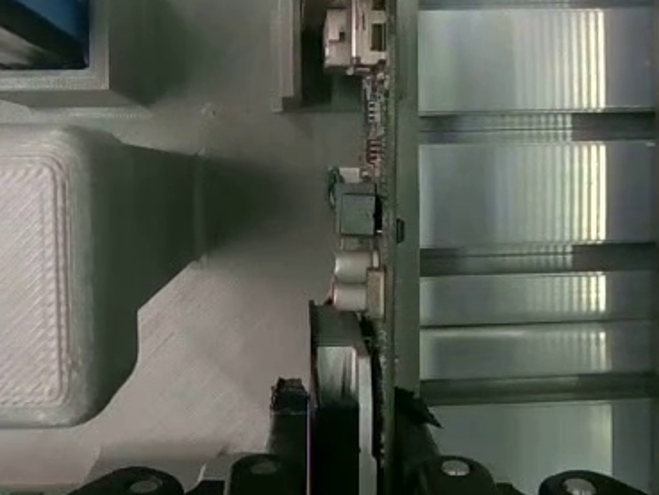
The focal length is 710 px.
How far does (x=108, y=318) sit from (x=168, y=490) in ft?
0.13

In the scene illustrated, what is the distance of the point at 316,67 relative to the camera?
175 mm

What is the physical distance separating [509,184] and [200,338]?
102 millimetres

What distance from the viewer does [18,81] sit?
0.522 ft

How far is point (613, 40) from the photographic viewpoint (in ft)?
0.68

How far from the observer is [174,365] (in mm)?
207

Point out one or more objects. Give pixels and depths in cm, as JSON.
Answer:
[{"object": "gpu", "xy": [372, 208], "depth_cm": 13.2}]

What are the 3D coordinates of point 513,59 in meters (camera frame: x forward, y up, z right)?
(0.208, 0.056, 0.055)

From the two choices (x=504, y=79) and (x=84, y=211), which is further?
(x=504, y=79)

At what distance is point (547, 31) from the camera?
207mm

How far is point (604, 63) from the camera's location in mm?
209

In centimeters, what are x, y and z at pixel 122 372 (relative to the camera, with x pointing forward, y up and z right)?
(7.2, -1.3, -2.1)

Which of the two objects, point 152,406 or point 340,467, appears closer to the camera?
point 340,467

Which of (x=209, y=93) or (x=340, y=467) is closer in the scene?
(x=340, y=467)

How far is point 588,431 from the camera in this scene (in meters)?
0.22

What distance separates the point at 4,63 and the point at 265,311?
0.10 metres

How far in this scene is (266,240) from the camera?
20.4 cm

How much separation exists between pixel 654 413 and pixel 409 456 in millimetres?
127
